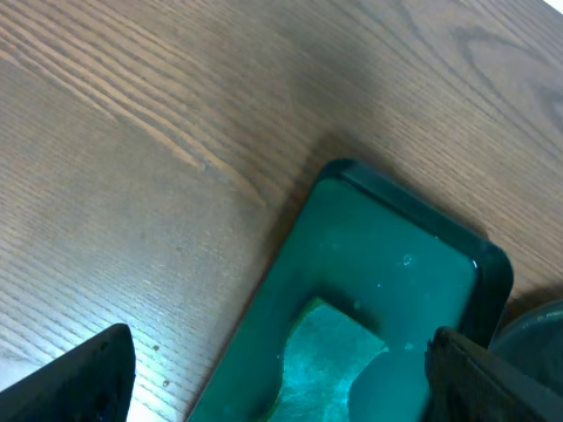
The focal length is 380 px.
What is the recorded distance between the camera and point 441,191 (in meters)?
0.357

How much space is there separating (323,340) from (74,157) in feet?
0.780

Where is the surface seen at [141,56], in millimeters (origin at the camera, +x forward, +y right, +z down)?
(316, -117, -128)

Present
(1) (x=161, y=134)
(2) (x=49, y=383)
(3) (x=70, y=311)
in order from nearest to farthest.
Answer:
(2) (x=49, y=383)
(3) (x=70, y=311)
(1) (x=161, y=134)

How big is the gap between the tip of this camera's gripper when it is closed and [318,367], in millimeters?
209

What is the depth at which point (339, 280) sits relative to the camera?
323mm

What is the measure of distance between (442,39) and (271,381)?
1.182ft

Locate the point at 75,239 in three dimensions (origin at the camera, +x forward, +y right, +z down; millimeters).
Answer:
(287, -156, 22)

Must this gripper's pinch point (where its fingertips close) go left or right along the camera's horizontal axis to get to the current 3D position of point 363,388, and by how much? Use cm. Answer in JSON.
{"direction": "right", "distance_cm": 6.8}

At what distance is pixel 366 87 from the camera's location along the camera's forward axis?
35.5 cm

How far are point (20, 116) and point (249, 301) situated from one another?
0.229 metres

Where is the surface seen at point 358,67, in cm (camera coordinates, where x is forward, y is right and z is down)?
(35.6, 7.2, -13.5)

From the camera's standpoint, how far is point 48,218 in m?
0.286

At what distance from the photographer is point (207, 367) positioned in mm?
295

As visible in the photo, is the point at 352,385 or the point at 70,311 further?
the point at 352,385

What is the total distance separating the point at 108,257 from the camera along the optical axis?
11.45 inches

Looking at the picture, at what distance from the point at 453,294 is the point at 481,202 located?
9.5 cm

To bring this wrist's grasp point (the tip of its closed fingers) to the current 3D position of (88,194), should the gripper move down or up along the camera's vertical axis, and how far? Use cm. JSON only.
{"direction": "up", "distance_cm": 4.7}

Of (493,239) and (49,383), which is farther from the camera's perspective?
(493,239)

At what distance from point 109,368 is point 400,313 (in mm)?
290

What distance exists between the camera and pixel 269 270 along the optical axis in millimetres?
313

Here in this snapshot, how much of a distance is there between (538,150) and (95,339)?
17.31 inches

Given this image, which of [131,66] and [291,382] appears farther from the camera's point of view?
[131,66]

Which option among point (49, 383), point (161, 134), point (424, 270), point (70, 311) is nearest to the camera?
point (49, 383)

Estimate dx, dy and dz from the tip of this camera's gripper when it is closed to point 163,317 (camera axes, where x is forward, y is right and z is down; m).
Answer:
(0.198, -0.090, 0.048)

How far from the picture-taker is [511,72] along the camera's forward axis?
0.393 m

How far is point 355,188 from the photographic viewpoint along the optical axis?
335 mm
